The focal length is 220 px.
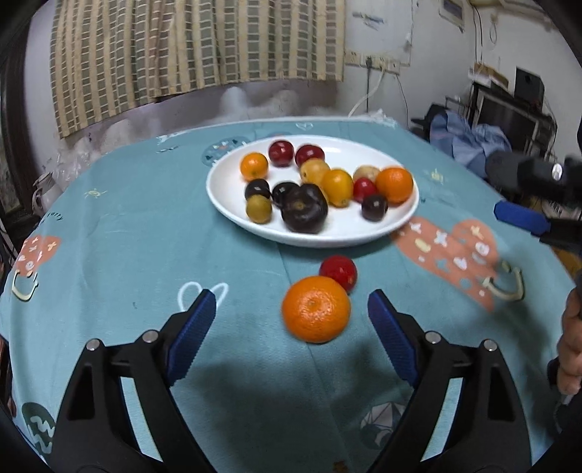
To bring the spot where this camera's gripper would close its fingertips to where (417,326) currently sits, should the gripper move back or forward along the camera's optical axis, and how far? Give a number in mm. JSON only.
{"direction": "back", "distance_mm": 56}

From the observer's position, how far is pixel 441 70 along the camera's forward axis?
0.883 meters

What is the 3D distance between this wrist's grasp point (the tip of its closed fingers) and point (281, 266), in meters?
0.059

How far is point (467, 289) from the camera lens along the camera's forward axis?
0.520 feet

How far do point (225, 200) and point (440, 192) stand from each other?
0.298m

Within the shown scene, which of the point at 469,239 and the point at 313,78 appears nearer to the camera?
the point at 469,239

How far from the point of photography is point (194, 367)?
11.9cm

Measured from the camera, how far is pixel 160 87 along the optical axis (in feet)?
2.078

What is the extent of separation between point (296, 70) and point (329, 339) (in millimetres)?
922

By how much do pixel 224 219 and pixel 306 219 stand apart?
94mm

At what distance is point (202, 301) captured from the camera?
0.095 metres

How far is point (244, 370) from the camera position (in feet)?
0.398

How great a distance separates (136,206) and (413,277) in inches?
13.41

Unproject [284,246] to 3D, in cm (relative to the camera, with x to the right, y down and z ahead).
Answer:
(-0.6, 1.4, 20.6)

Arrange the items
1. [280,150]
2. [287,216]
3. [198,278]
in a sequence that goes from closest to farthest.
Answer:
[198,278], [287,216], [280,150]

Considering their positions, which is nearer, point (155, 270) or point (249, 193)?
point (155, 270)

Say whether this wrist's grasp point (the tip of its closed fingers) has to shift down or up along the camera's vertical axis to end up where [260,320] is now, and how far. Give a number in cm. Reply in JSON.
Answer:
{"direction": "down", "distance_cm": 2.9}

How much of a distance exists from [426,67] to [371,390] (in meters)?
1.530

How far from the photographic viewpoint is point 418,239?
214 mm

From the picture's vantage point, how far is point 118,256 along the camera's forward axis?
0.610 ft

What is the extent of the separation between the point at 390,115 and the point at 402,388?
1326 mm

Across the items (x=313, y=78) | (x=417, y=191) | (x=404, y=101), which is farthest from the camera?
(x=404, y=101)

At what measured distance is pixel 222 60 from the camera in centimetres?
72.4

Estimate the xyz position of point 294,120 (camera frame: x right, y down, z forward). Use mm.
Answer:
(7, -292, 541)

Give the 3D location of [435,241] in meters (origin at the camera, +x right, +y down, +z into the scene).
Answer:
(0.159, 0.012, 0.208)

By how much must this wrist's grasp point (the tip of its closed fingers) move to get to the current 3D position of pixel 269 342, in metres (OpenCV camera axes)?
(-0.014, 0.041, 0.007)
